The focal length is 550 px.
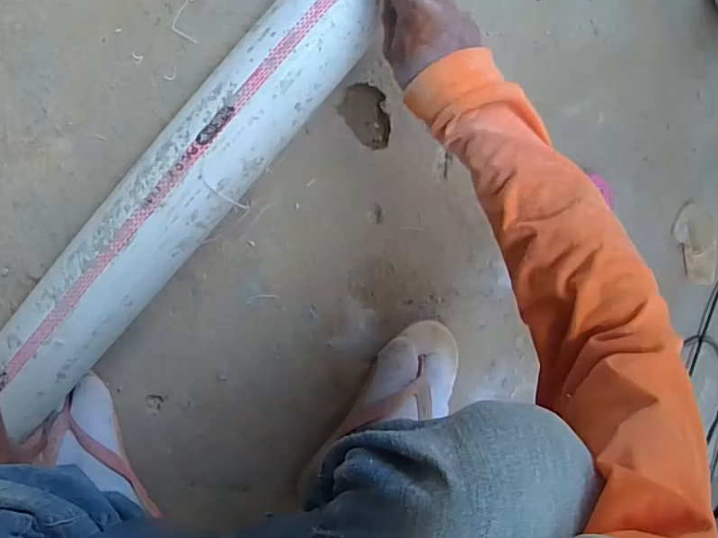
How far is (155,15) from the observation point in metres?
0.46

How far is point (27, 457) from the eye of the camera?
0.45 metres

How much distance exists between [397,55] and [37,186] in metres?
0.36

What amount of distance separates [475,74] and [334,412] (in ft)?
1.21

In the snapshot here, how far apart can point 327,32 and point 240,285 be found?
250 millimetres

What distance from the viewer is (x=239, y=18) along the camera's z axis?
1.571 ft

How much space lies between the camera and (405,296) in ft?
1.88

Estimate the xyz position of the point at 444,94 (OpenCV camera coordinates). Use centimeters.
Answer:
(6.6, -11.9, 37.7)

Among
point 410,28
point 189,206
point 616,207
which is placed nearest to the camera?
point 410,28

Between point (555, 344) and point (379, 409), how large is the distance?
0.25m

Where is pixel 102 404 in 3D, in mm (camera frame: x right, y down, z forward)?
(-249, 143, 501)

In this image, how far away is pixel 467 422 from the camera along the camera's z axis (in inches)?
9.94

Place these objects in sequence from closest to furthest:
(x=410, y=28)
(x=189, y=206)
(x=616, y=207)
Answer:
(x=410, y=28) < (x=189, y=206) < (x=616, y=207)

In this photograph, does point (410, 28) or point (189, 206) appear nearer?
point (410, 28)

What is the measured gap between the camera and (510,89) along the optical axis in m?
0.38

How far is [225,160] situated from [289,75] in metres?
0.09

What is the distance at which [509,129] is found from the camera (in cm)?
37.4

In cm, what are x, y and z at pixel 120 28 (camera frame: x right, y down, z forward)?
(-21.7, -23.0, 45.1)

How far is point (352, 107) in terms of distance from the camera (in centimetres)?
52.1

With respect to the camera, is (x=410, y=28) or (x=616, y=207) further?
(x=616, y=207)

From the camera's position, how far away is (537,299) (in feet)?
1.15

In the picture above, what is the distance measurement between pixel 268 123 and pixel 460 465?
0.990 feet
